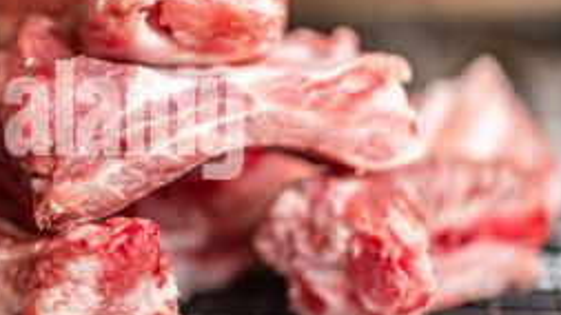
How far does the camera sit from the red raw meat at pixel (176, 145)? 52.1 centimeters
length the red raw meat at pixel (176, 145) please 10.8 centimeters
